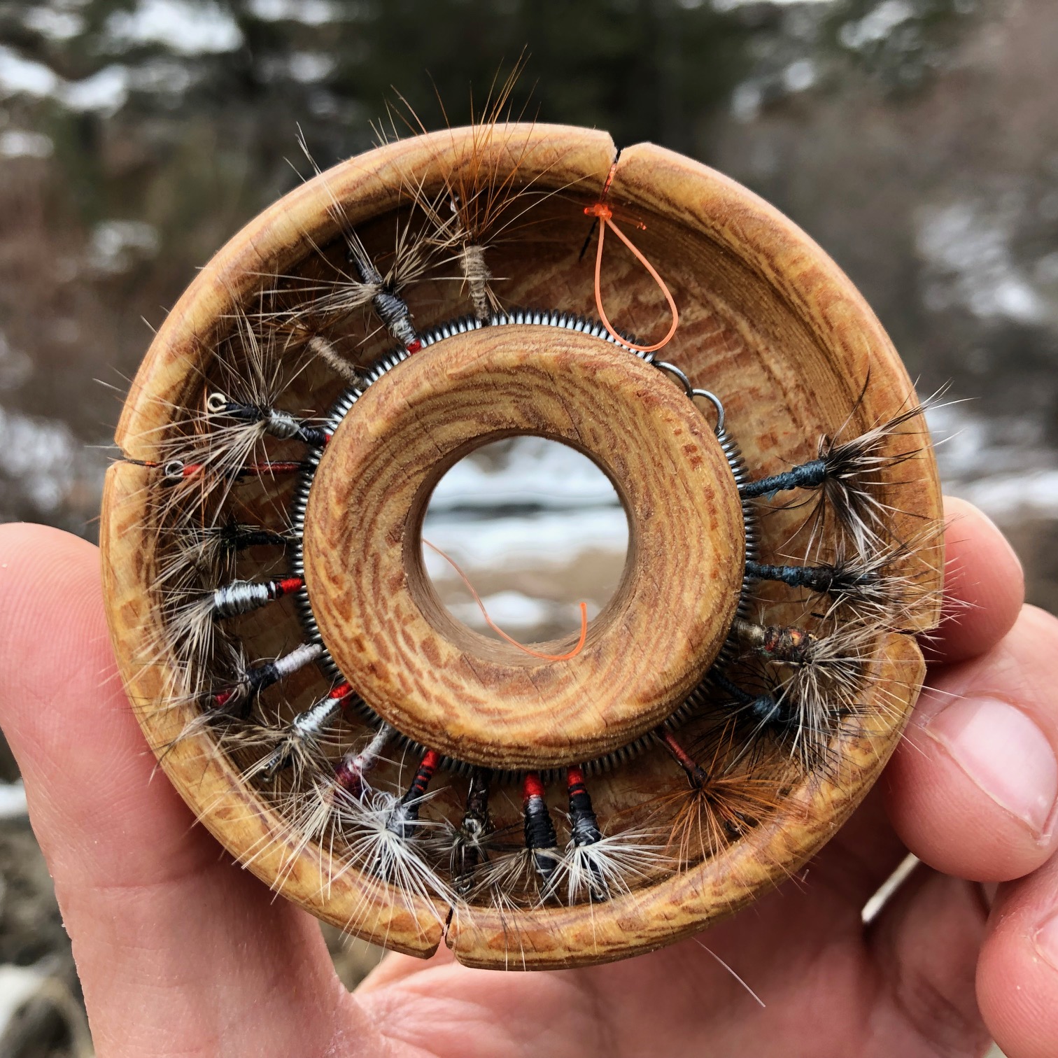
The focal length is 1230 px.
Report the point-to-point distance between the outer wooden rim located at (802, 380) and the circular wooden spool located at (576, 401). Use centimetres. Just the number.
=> 2.2
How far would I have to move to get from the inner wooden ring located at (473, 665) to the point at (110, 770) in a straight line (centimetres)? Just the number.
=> 3.4
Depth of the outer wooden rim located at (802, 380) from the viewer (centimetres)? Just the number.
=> 11.1
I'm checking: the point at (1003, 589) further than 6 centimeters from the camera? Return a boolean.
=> true
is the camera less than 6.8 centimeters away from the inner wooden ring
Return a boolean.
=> false
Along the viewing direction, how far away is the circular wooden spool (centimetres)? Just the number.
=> 10.3
